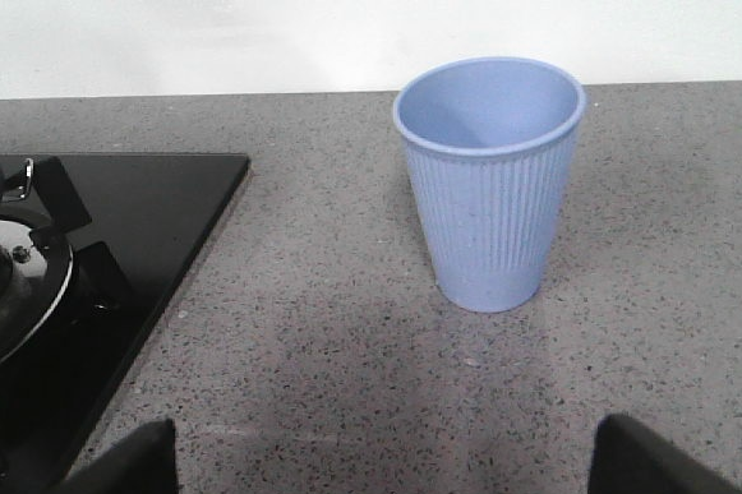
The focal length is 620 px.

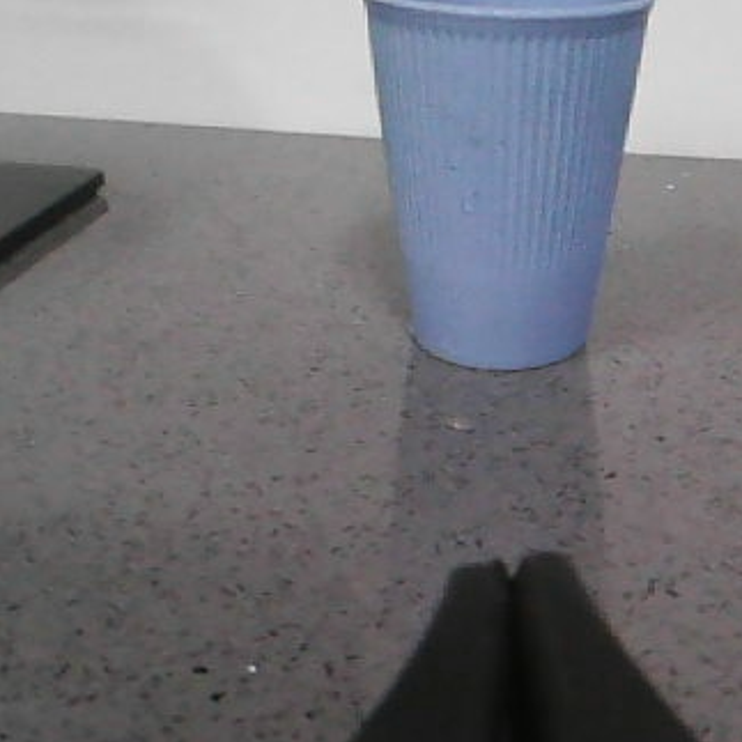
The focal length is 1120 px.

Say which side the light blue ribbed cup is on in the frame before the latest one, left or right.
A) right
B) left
A
